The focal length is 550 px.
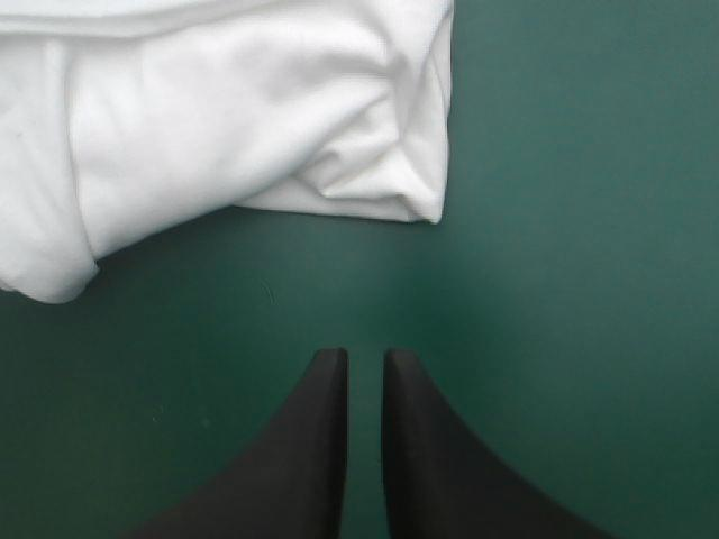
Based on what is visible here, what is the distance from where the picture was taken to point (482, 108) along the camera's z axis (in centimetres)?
25.7

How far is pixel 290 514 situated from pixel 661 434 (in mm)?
234

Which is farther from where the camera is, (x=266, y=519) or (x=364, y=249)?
(x=364, y=249)

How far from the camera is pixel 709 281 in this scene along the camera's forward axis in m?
0.243

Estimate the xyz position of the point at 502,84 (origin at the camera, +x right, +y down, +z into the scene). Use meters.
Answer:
(0.066, -0.073, 0.256)

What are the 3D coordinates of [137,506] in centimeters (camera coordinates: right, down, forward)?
(-10.8, 12.9, 27.4)

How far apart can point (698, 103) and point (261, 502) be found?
25.7 cm

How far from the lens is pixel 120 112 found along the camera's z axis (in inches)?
10.23

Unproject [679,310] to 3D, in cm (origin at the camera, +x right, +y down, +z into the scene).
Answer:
(14.0, 2.9, 24.4)

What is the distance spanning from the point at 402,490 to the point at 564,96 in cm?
21.4

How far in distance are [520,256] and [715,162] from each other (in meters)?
0.092

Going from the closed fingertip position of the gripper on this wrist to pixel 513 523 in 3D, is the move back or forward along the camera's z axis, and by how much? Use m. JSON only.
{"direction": "back", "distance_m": 0.060}

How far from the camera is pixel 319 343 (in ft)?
0.871

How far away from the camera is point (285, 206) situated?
266 mm

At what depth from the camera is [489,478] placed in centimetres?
7.3

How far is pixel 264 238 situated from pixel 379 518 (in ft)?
0.464

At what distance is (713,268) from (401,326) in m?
0.138

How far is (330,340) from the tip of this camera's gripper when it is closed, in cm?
14.4

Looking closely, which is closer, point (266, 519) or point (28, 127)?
point (266, 519)

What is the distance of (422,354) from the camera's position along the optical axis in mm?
259

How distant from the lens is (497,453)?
0.828 ft

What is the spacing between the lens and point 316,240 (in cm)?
26.7

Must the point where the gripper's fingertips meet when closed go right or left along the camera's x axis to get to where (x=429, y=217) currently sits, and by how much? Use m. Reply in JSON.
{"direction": "right", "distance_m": 0.031}

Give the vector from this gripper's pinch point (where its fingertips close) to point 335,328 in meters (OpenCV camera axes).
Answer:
(-0.012, 0.009, 0.143)
